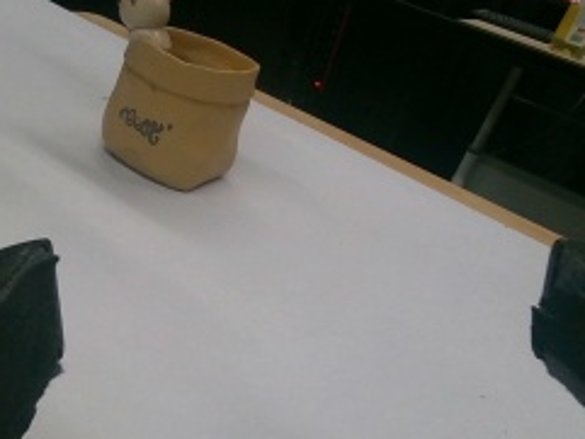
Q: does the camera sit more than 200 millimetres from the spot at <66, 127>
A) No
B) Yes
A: B) Yes
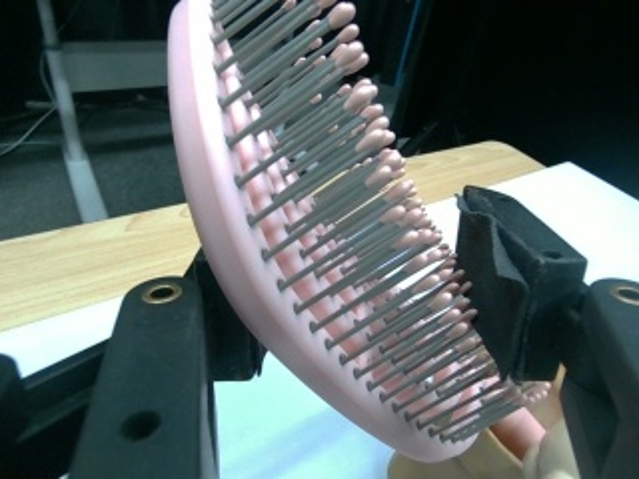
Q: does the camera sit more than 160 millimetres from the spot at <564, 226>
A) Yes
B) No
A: A) Yes
